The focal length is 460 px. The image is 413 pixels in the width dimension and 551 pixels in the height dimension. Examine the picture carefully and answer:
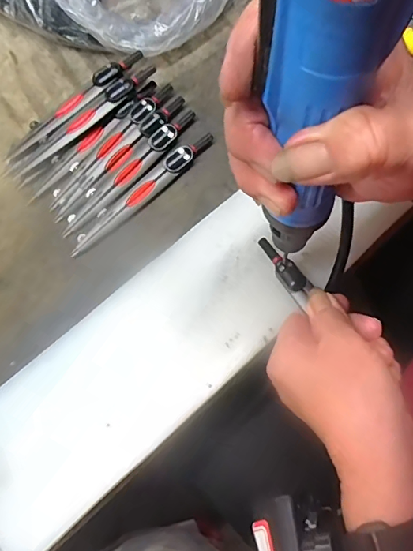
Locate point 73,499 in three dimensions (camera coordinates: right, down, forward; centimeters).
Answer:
(-7.3, 12.6, 27.5)

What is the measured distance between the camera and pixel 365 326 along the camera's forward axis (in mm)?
263

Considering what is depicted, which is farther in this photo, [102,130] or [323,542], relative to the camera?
[102,130]

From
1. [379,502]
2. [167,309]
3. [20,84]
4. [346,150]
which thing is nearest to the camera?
[346,150]

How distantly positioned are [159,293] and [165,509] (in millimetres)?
421

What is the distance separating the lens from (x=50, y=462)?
284 millimetres

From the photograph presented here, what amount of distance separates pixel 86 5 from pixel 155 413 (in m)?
0.297

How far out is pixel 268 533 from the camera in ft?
0.750

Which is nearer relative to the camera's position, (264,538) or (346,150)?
(346,150)

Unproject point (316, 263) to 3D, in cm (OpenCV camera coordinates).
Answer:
(7.3, -0.8, 29.6)

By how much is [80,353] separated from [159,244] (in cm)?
8.8

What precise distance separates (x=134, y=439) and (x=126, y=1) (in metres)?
0.367

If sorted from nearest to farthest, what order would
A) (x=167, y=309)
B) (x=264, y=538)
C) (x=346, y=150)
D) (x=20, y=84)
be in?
(x=346, y=150) < (x=264, y=538) < (x=167, y=309) < (x=20, y=84)

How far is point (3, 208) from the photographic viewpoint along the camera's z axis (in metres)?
0.362

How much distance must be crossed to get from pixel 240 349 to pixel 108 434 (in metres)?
0.092

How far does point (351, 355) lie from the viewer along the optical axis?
22.8 cm

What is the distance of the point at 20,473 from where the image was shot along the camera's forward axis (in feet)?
0.934

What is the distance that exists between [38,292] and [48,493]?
12.8cm

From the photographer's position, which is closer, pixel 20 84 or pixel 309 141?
pixel 309 141

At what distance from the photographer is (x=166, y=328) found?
305 millimetres

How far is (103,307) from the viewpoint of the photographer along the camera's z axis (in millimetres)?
319

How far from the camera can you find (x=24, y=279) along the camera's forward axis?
13.35 inches

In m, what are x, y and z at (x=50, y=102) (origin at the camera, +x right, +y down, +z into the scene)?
(-0.125, -0.143, 0.393)
